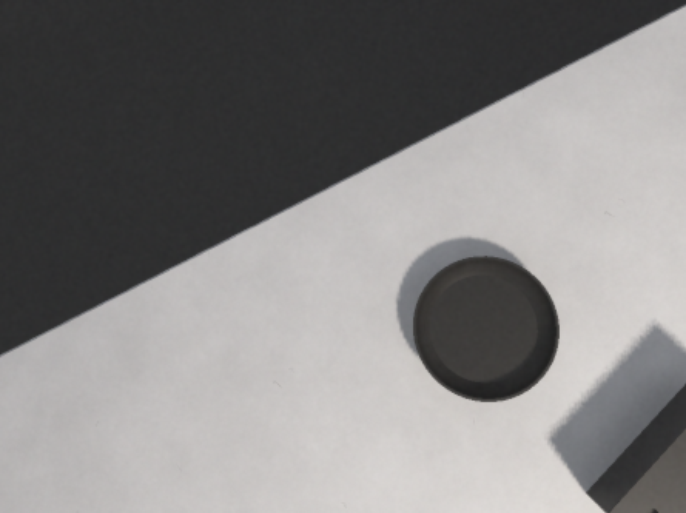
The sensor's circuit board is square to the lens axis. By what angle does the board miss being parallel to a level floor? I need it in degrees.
12 degrees
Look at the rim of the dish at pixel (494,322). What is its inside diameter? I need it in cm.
9 cm
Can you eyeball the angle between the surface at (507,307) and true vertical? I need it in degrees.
90 degrees
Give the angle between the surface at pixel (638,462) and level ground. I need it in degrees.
90 degrees
